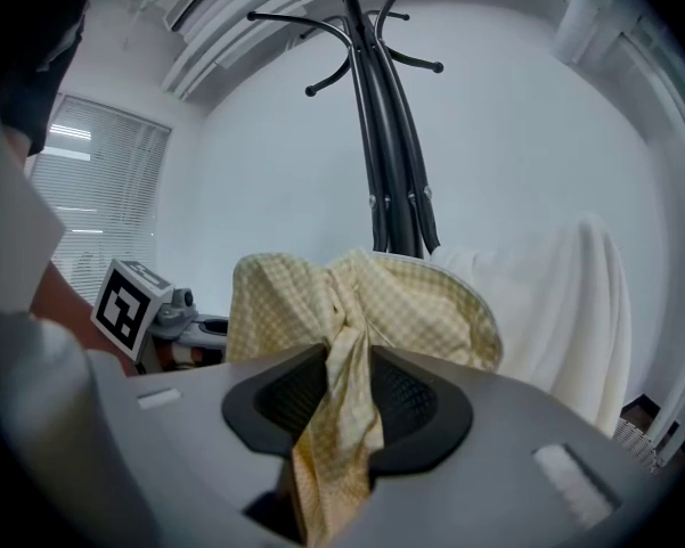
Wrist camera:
the spot at pixel (x=311, y=111) observed depth: 61.5 cm
the spot at pixel (x=267, y=169) depth estimate: 74.0 cm
camera range to the spot at pixel (x=211, y=166): 98.9 cm
the spot at pixel (x=320, y=173) camera range: 62.1 cm
